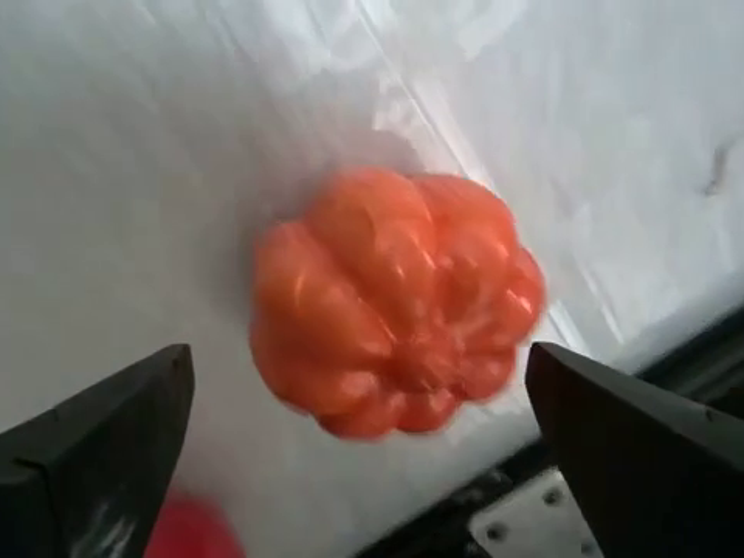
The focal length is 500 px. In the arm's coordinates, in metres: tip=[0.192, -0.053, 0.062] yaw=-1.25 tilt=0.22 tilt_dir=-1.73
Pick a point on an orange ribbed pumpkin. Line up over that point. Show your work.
Orange ribbed pumpkin: pixel (394, 303)
Where the gripper would land: (355, 354)
Error right in the picture ~ 0.010 m
Error up in the picture ~ 0.011 m
Picture right, in the arm's axes = (cos(yaw), sin(yaw)) = (cos(-1.25), sin(-1.25)) = (0.315, -0.949)
Picture up, in the arm's axes = (-sin(yaw), cos(yaw)) = (0.949, 0.315)
Move = error right * picture right + error up * picture up = 0.010 * (0.315, -0.949) + 0.011 * (0.949, 0.315) = (0.014, -0.006) m
Goal = tip + move = (0.192, -0.053) + (0.014, -0.006) = (0.206, -0.059) m
Distance to move = sqrt(0.014**2 + (-0.006)**2) = 0.015 m
Lined up before the move (within 0.02 m)? 0.015 < 0.02, so yes
